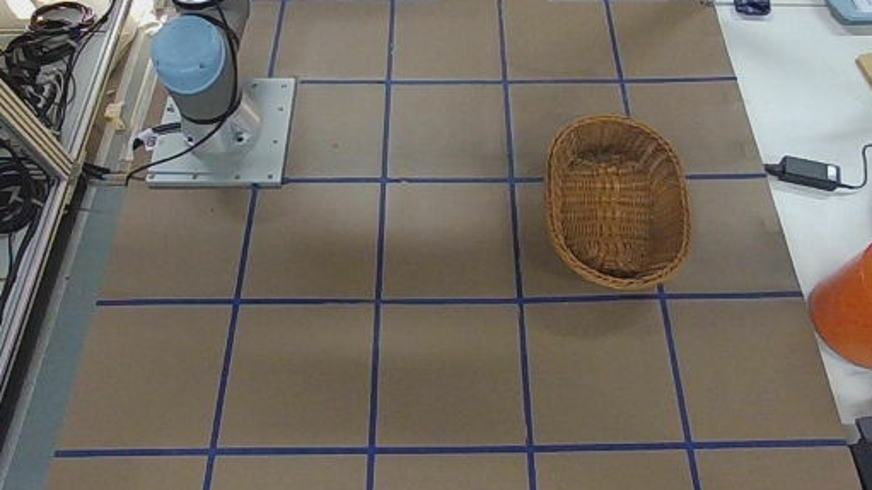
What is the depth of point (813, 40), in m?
1.457
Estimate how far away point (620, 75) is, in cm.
130.5
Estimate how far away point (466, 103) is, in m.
1.274
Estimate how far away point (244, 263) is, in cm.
110.2
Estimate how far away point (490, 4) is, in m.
1.413
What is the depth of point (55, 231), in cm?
191.5
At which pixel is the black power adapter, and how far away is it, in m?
(792, 171), 1.256 m
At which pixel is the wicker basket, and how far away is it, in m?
(618, 198), 1.139 m
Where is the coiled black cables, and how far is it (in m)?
(4, 198), 1.985 m
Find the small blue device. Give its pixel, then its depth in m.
(744, 5), 1.491 m
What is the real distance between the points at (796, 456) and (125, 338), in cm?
106.2
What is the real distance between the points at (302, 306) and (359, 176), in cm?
27.0
